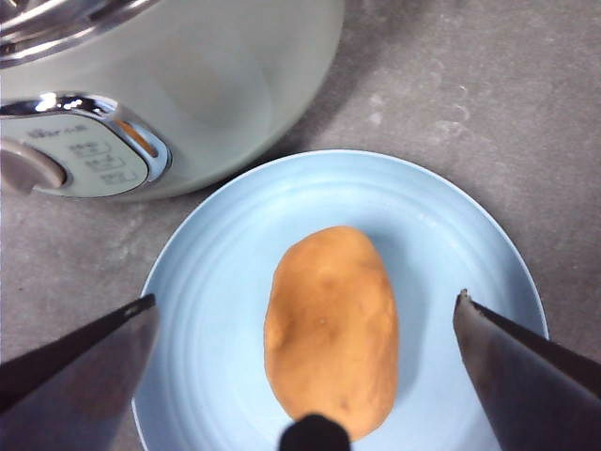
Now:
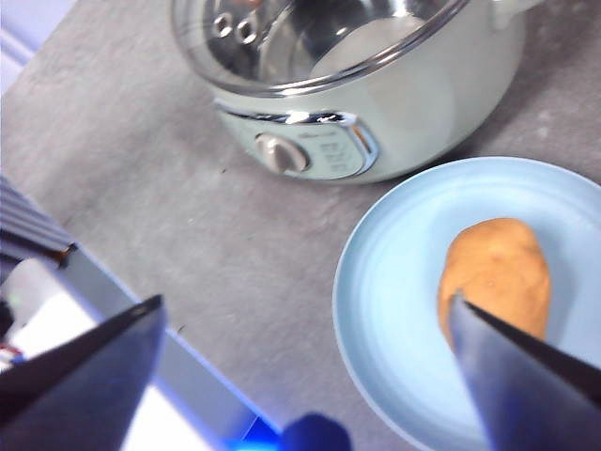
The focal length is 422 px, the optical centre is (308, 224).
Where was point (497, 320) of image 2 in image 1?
on the gripper
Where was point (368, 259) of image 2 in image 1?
[182, 298]
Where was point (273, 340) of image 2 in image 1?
hidden
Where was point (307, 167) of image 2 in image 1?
[68, 181]
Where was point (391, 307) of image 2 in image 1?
[216, 360]
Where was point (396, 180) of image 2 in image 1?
[212, 188]
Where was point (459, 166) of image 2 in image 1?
[285, 165]
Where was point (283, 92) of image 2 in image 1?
out of view
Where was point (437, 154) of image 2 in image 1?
[254, 152]
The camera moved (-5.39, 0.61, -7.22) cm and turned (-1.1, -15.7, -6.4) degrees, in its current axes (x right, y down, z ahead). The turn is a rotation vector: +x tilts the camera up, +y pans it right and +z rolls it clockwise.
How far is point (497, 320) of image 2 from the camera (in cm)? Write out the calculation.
In image 1: it moves with the camera, so can't triangulate
Depth ~ 11.0 cm
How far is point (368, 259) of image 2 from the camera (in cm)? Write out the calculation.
In image 1: (182, 298)
Lens distortion: small
Without the rotation = (182, 298) rotated by (1.1, 15.7, 6.4) degrees = (295, 279)
Shift in x = 295 - 368 = -73 px
Pixels from centre = 295 - 308 = -13 px
Depth = (focal length * move right - pixels from centre * move ahead) / shift = (422 * (-5.39) - (-13) * (-7.22)) / (-73) = (-2274.58 - 93.86) / (-73) = -2368.44 / (-73) = 32.4 cm
